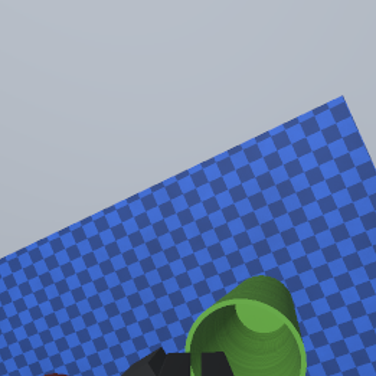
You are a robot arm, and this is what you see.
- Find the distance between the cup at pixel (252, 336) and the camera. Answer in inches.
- By my estimate, the cup at pixel (252, 336) is 13.6 inches from the camera.
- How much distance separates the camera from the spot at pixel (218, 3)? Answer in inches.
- The camera sees the spot at pixel (218, 3) at a depth of 14.2 inches.
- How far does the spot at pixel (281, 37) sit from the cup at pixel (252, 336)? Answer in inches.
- In the real scene, the cup at pixel (252, 336) and the spot at pixel (281, 37) are separated by 9.3 inches, point to point.
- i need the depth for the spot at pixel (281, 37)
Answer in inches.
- The depth of the spot at pixel (281, 37) is 13.7 inches.
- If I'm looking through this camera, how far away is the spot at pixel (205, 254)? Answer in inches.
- The spot at pixel (205, 254) lies at roughly 14.5 inches from the camera.
